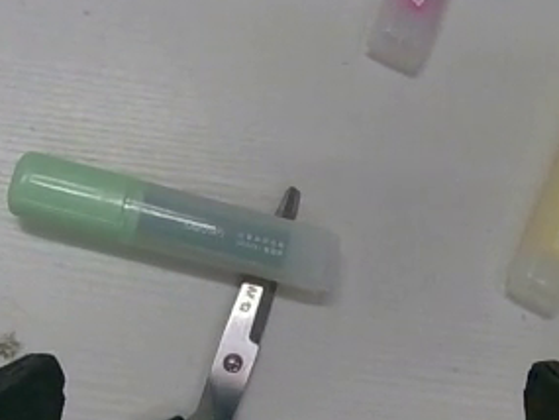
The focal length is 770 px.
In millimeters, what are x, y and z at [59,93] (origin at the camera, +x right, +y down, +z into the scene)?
(-81, -43, 295)

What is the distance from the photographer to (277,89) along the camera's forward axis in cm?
30.9

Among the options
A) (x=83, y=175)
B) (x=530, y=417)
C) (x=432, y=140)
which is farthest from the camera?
(x=432, y=140)

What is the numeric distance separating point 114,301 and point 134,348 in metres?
0.02

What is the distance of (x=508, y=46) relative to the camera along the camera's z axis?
0.33 m

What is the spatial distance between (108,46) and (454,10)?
0.14 m

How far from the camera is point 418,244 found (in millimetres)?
301

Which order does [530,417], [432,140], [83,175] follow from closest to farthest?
[530,417], [83,175], [432,140]

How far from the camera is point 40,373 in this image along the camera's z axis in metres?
0.14

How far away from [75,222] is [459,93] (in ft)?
0.54

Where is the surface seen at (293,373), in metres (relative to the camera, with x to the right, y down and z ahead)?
(0.005, 0.061, 0.281)

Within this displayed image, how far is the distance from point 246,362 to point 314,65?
12.2 cm

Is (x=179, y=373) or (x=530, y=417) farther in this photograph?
(x=179, y=373)

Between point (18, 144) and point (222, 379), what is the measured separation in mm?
114

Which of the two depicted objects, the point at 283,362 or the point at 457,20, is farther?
the point at 457,20

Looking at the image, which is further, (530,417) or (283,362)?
(283,362)

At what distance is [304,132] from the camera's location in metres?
0.31

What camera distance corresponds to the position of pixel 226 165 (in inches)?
11.71

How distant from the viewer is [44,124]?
0.955ft

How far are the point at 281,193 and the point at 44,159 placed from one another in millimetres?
87

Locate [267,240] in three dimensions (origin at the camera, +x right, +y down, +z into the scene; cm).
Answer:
(-0.4, 1.1, 27.5)

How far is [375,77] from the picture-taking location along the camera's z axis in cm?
31.7

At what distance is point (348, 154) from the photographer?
1.005ft
